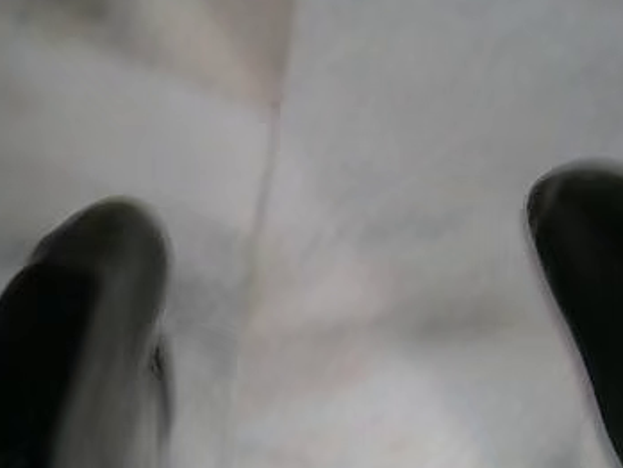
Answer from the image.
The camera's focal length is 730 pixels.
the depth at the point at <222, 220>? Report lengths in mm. ~642 millimeters
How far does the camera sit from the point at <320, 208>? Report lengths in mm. ~657 millimeters
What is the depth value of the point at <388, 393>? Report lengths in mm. ~671 millimeters
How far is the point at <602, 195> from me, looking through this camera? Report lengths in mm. ~96 millimeters
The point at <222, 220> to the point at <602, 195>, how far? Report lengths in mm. ~558 millimeters
